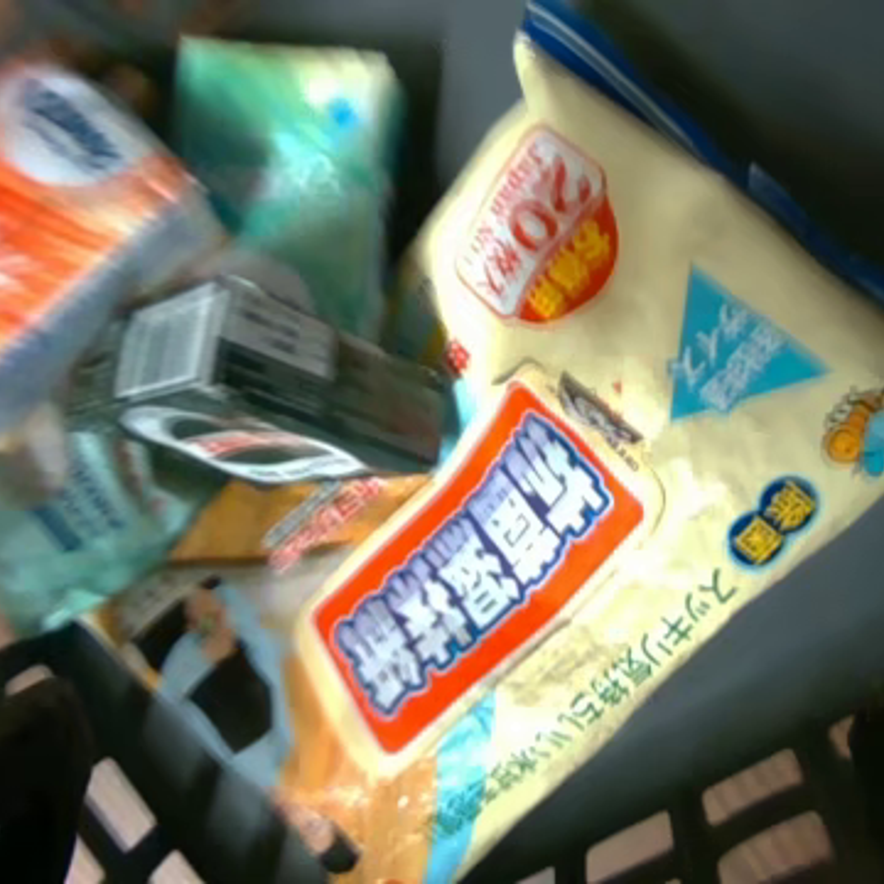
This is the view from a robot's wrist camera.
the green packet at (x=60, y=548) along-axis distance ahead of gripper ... 0.112 m
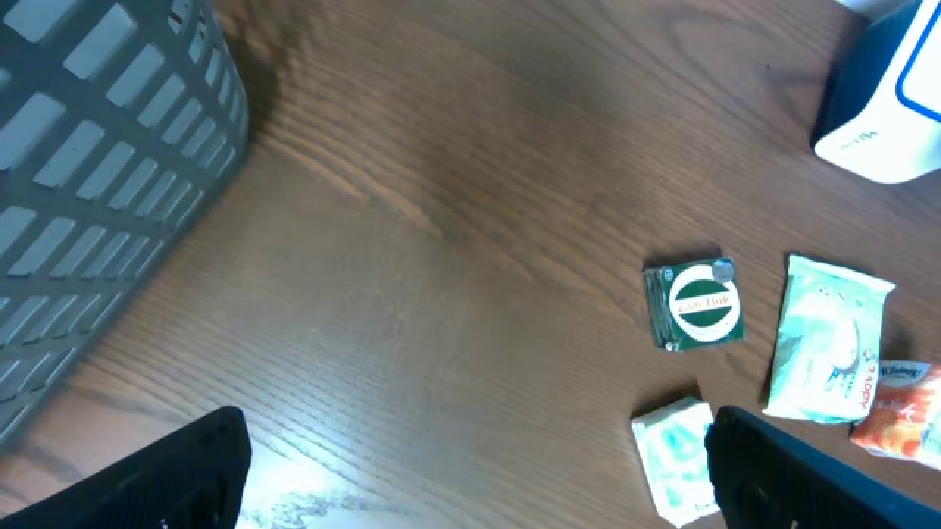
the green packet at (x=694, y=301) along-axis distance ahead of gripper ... 0.227 m
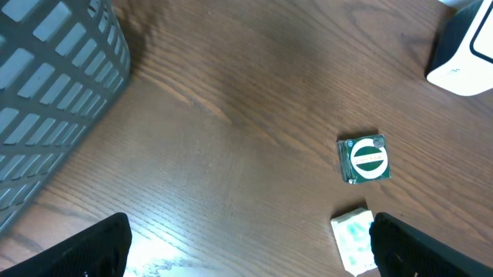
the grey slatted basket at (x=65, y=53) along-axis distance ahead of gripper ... 0.111 m
